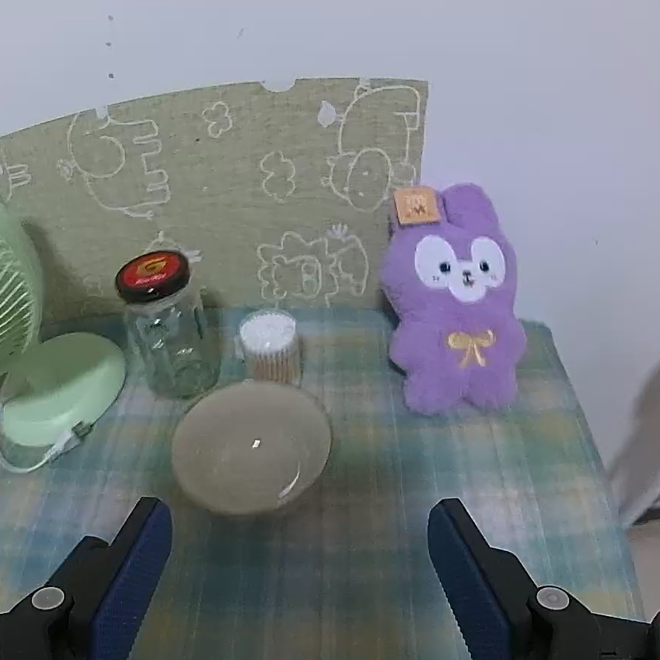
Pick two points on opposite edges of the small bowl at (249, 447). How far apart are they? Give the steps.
True size ≈ 12.3 cm
Edge pixels: (173, 467), (330, 428)
Size in pixels = √((330 − 173)² + (467 − 428)²) = 162 px
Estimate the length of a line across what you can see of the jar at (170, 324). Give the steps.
True size ≈ 7.3 cm
Edge pixels: (129, 338), (203, 314)
Size in pixels = √((203 − 129)² + (338 − 314)²) = 78 px
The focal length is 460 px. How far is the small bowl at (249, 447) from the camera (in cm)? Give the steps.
Depth = focal length × true size / size in pixels = 460 × 12.3 / 162 = 34.9 cm
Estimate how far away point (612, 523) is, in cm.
33.1
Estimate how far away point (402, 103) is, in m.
0.36
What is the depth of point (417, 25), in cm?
30.5
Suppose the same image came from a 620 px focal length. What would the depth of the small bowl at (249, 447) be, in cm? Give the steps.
Depth = focal length × true size / size in pixels = 620 × 12.3 / 162 = 47.1 cm
